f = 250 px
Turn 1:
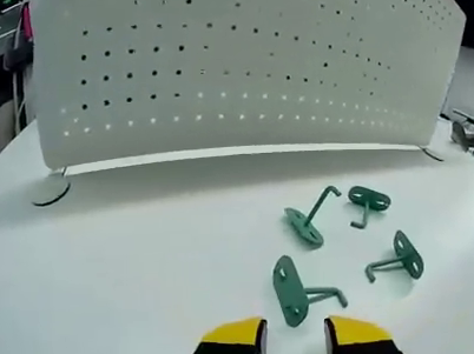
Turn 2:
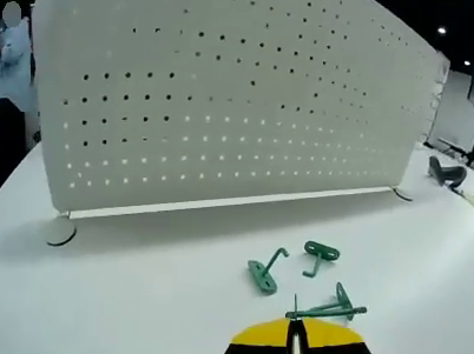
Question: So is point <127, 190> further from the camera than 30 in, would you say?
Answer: Nope.

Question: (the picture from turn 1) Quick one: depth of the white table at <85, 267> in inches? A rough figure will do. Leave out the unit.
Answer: 6

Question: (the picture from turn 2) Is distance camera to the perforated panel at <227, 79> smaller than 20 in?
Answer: Yep.

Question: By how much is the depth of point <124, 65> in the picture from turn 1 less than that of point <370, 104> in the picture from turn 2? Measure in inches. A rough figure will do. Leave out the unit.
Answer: 7

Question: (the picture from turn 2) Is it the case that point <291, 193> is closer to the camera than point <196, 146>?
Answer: Nope.

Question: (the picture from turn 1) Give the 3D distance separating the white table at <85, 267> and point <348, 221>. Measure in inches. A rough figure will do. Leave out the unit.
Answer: 9

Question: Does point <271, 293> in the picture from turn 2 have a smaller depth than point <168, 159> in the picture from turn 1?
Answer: Yep.

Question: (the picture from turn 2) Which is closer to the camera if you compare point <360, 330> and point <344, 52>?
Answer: point <360, 330>

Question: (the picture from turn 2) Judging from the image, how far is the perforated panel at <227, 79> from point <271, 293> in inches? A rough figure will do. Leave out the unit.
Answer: 10

